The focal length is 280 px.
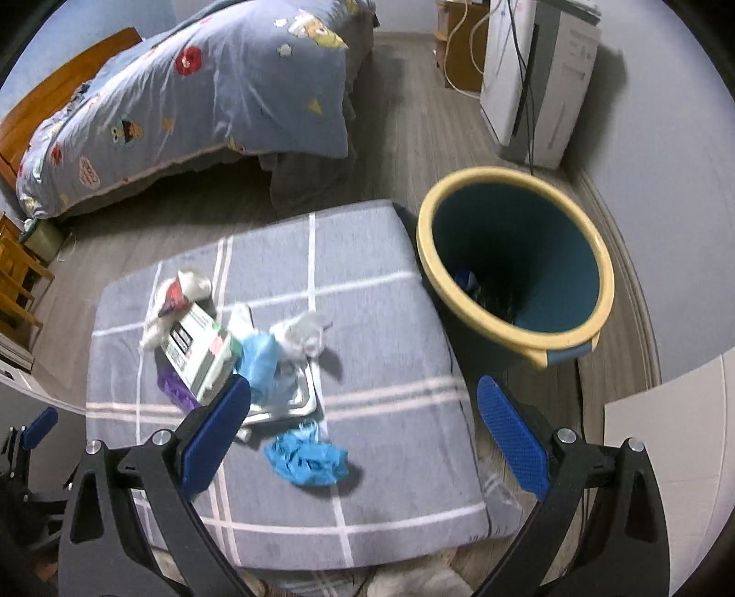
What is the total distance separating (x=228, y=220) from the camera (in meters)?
0.696

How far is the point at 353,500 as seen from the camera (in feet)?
0.669

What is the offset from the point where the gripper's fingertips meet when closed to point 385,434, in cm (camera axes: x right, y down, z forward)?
(1.8, 8.1, 10.1)

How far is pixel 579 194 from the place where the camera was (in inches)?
26.07

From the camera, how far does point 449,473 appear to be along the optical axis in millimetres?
206

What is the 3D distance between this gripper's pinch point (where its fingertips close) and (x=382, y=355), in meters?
0.137

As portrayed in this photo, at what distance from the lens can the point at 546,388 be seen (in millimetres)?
436

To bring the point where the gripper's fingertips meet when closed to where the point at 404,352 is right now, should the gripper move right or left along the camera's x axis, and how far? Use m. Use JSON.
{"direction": "right", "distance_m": 0.037}

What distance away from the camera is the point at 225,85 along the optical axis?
15.53 inches

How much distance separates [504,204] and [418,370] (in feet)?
0.915

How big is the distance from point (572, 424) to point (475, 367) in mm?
245

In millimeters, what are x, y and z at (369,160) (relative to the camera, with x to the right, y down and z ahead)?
(17, -414, 764)

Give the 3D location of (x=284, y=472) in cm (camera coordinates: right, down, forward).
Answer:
(-6.6, 14.3, 19.8)

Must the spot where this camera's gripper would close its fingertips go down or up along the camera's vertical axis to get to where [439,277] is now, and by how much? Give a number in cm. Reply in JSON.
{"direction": "up", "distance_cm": 5.9}

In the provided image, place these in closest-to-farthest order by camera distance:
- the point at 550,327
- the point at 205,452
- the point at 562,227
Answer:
the point at 205,452
the point at 562,227
the point at 550,327

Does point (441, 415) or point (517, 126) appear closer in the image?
point (441, 415)

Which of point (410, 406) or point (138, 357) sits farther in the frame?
point (138, 357)

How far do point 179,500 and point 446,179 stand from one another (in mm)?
375

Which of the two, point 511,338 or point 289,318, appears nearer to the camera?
point 511,338

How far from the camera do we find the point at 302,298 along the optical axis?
0.992 ft

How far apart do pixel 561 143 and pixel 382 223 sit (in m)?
0.785

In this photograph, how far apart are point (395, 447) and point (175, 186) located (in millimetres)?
1103

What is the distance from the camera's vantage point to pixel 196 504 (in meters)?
0.200

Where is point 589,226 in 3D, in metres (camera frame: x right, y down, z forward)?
(0.303, -0.100, 0.280)

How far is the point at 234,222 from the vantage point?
0.690m

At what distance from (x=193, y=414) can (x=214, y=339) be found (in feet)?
0.578

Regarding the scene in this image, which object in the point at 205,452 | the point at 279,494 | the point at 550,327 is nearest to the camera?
the point at 205,452
